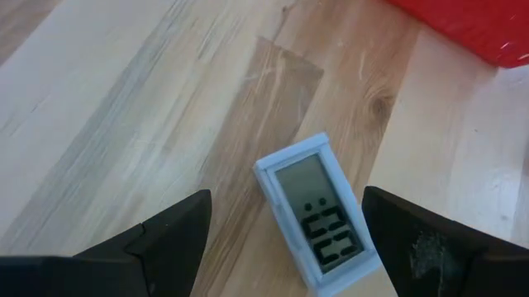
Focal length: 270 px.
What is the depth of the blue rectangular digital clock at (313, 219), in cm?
12.8
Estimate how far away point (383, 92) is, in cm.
15.6
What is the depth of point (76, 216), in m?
0.111
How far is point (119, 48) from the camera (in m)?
0.131
